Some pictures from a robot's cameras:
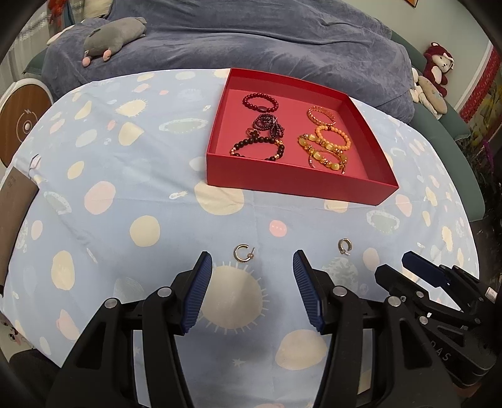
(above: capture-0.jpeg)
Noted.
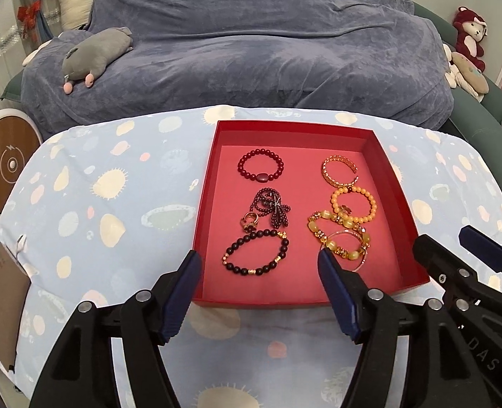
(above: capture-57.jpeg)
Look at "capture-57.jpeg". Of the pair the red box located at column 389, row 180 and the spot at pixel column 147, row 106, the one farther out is the spot at pixel column 147, row 106.
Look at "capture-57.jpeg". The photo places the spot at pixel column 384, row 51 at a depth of seventy-four centimetres.
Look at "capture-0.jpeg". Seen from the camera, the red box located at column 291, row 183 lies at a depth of twenty-one centimetres.
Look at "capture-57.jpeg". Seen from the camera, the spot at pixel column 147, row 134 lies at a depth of thirty-five centimetres.
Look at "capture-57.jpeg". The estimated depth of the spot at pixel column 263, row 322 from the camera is twenty centimetres.
